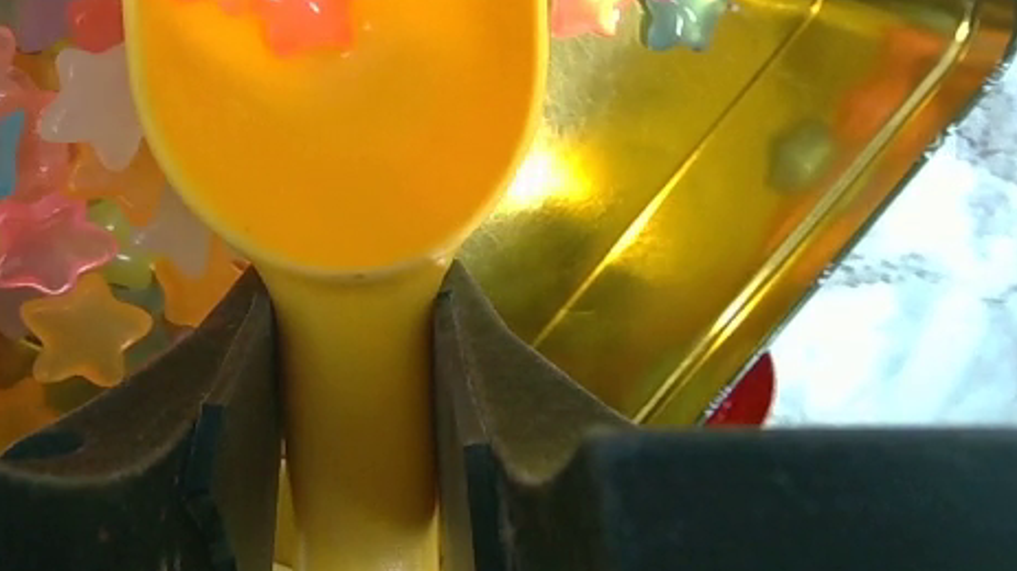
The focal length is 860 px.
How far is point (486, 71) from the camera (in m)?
0.133
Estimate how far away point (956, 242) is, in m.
0.271
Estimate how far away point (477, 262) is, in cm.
19.7
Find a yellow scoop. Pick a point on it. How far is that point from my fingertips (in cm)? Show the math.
Where the fingertips would meet: at (366, 279), depth ≈ 14.9 cm
Yellow scoop: at (345, 170), depth ≈ 12.9 cm
Ahead = object depth - fingertip depth = 12.9 - 14.9 = -2.0 cm
Right of the fingertips ≈ -0.2 cm
Down from the fingertips ≈ -1.9 cm
Total distance = sqrt(ahead^2 + right^2 + down^2) = sqrt((-2.0)^2 + (-0.2)^2 + (-1.9)^2) = 2.8 cm
